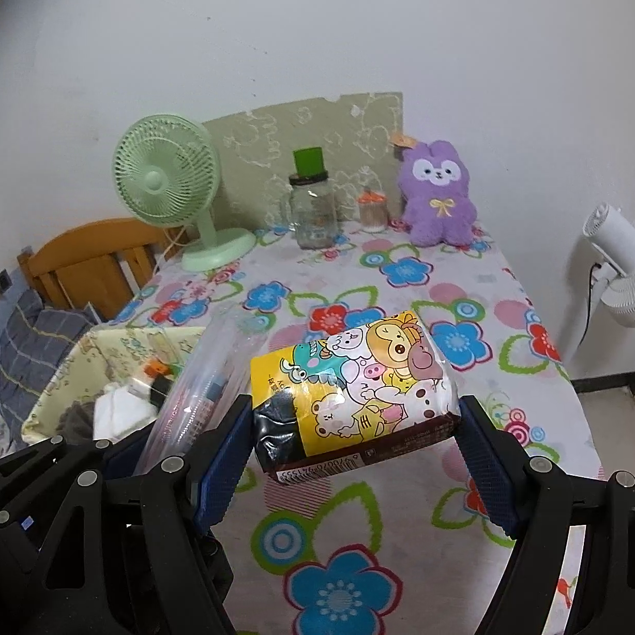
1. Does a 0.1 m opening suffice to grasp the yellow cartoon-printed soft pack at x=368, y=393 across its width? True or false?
True.
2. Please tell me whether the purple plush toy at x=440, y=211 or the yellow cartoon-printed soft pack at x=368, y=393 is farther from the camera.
purple plush toy
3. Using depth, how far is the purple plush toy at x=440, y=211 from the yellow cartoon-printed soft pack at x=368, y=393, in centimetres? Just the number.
49.1
